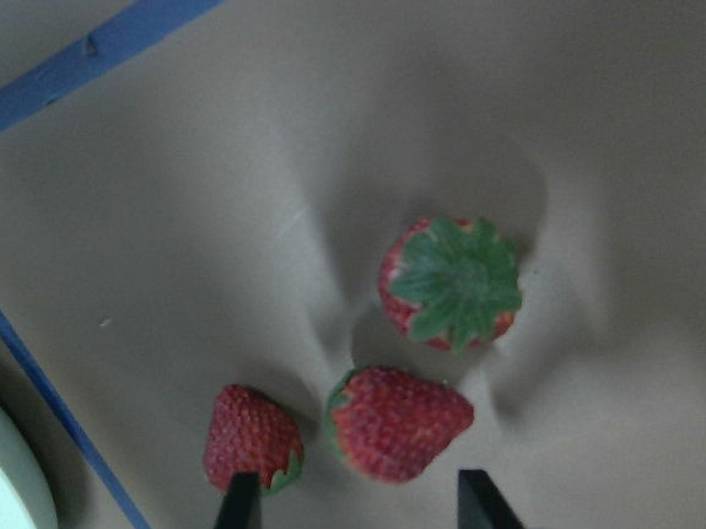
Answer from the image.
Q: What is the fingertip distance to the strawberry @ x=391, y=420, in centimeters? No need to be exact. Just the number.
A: 3
